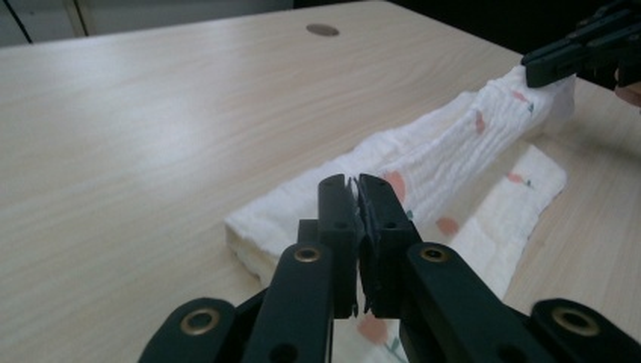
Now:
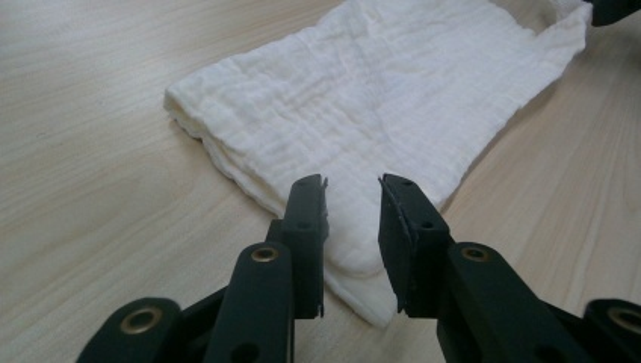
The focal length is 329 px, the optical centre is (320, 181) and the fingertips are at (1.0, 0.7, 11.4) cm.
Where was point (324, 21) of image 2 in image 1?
[357, 149]
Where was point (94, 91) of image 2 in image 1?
[164, 225]
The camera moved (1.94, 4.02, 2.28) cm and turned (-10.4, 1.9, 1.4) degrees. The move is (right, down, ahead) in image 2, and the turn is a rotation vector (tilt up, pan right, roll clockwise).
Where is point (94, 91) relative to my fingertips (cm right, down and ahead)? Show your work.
In image 1: (164, 225)
Lens distortion: small
Corrected for the turn = (164, 225) rotated by (10.4, -1.9, -1.4) degrees = (152, 169)
Shift in y = 169 − 91 = 78 px
Pixels from centre = 169 − 181 = -12 px
Depth = (focal length × move down − pixels from centre × move ahead) / shift = (329 × 4.02 − (-12) × 2.28) / 78 = (1322.58 − (-27.36)) / 78 = 1349.94 / 78 = 17.3 cm
Right of the camera = (x − centre x) × depth / focal length = (94 − 320) × 17.3 / 329 = -11.9 cm
Down from the camera = (y − centre y) × depth / focal length = (91 − 181) × 17.3 / 329 = -4.7 cm
Offset = (right, down, depth) − fingertips = (-11.9, -4.7, 17.3) − (1.0, 0.7, 11.4) = (-12.9, -5.4, 5.9) cm
Is that point where the fingertips would close? no
